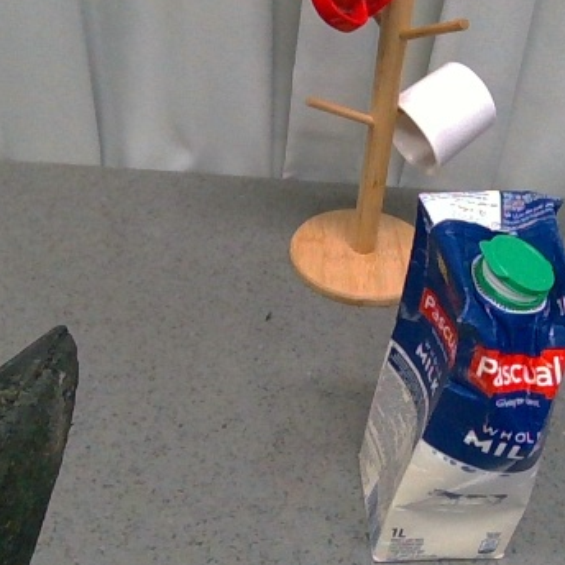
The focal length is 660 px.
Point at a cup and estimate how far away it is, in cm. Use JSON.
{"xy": [447, 107], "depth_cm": 50.7}
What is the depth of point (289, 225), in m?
0.634
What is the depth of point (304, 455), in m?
0.416
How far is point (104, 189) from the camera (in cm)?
67.0
